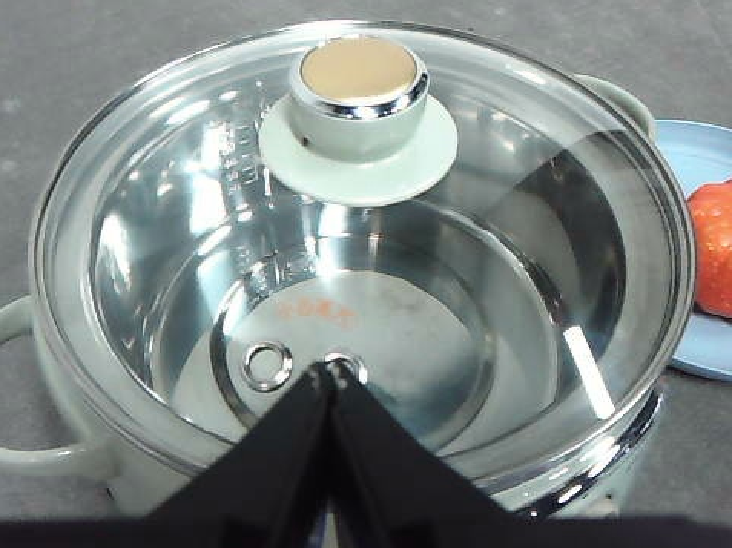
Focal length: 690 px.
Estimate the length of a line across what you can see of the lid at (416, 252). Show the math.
Real size ≈ 23.3 cm
Edges: (35, 235), (692, 265)
Size in the image = sqrt((692 - 35)^2 + (265 - 235)^2) = 658 px
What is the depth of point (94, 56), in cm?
58.7
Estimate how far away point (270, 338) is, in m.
0.365
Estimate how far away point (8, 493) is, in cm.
33.9
